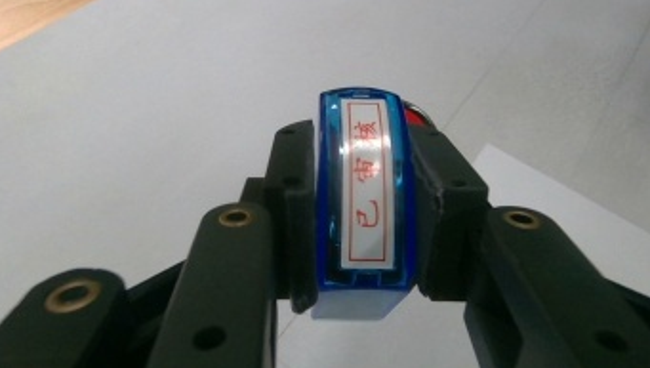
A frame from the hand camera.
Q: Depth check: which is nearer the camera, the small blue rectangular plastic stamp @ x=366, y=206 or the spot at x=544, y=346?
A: The spot at x=544, y=346
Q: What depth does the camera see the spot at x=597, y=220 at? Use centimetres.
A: 26.5 cm
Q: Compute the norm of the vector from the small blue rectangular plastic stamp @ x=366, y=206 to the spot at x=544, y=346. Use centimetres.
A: 5.0 cm
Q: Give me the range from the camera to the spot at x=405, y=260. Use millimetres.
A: 99 mm
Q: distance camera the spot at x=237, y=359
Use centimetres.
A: 5.0 cm
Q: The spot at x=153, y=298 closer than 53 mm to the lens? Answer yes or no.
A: No
